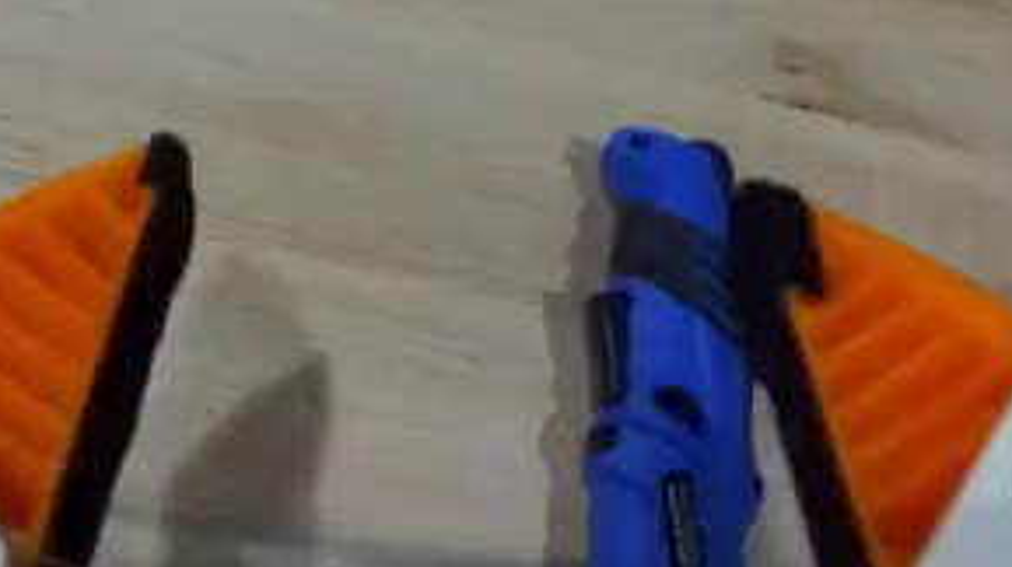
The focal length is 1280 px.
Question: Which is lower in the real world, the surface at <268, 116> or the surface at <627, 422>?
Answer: The surface at <268, 116>.

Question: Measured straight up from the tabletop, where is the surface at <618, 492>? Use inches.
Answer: Approx. 1.4 in.

